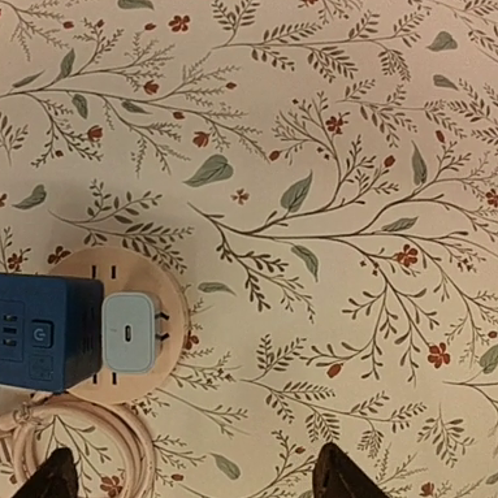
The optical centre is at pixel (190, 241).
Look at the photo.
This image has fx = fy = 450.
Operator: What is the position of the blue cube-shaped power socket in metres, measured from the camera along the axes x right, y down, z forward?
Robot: [-0.077, 0.041, 0.208]
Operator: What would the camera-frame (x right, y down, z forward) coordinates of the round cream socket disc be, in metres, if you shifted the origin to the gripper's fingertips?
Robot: [-0.042, -0.035, 0.178]
